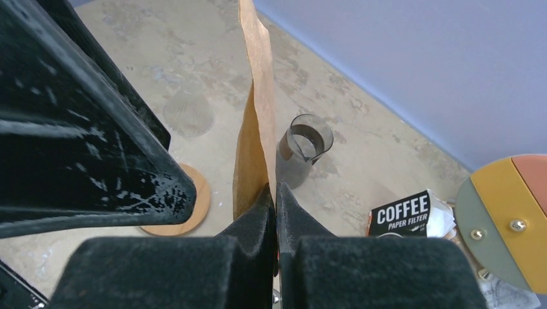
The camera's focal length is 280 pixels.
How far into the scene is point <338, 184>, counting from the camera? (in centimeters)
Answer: Approximately 56.0 cm.
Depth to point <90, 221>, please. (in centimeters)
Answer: Around 7.0 cm.
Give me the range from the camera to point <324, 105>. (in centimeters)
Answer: Looks like 65.0 cm.
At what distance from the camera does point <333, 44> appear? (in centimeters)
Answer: Around 71.9 cm.
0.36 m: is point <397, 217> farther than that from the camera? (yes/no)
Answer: yes
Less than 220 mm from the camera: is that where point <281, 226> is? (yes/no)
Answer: yes
